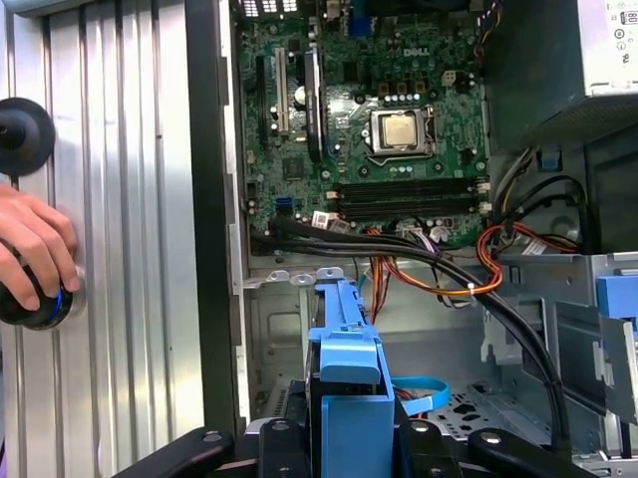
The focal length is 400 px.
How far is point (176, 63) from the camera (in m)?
0.423
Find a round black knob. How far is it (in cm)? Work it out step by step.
Location: (27, 131)
Edge pixels: (27, 100), (27, 173)
Size in pixels = 173 - 100 = 73 px
Actual size ≈ 7.9 cm
Distance from the camera = focal length · actual size / size in pixels = 400 · 7.9 / 73 = 43.3 cm
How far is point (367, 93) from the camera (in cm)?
40.1
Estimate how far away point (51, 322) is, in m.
0.388
